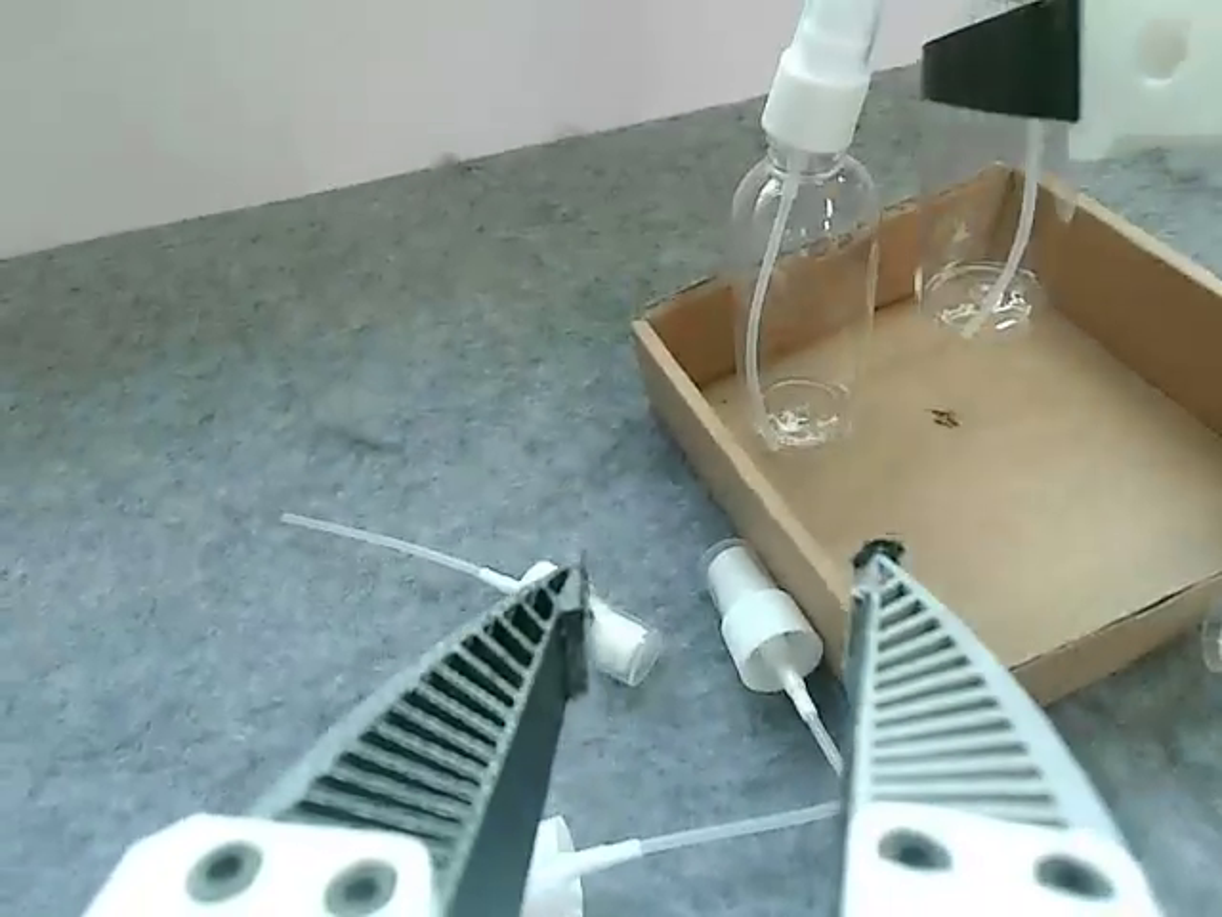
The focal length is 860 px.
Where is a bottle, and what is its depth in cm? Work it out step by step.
Pixel: (808, 211)
Edge pixels: (732, 219), (877, 229)
Apparent size = √((877 - 732)² + (229 - 219)²) = 145 px
Physical size ≈ 4.0 cm
Distance from the camera = focal length × physical size / apparent size = 860 × 4.0 / 145 = 23.7 cm
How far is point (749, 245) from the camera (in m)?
0.24
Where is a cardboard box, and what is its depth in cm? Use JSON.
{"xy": [1058, 516], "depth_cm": 25.6}
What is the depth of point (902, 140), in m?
0.40
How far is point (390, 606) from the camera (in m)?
0.27
